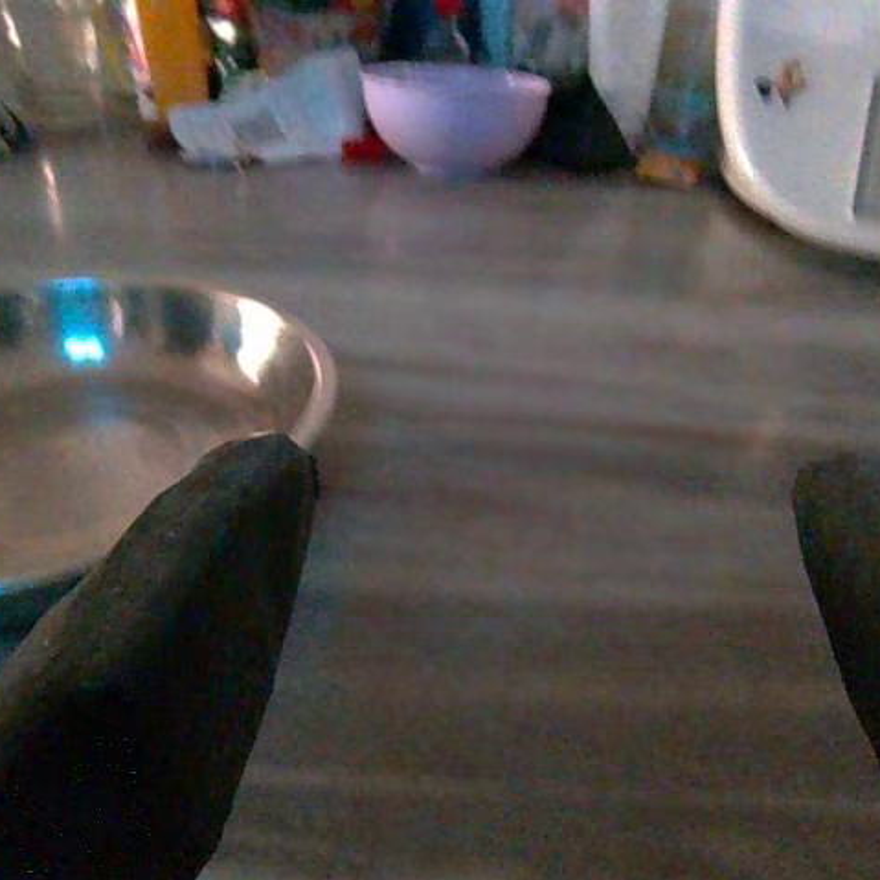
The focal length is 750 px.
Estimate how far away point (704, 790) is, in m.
0.135
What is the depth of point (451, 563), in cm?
18.4
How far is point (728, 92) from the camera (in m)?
0.416
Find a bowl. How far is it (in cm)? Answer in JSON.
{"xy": [427, 109], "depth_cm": 49.9}
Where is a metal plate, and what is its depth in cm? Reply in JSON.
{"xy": [46, 405], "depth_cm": 22.1}
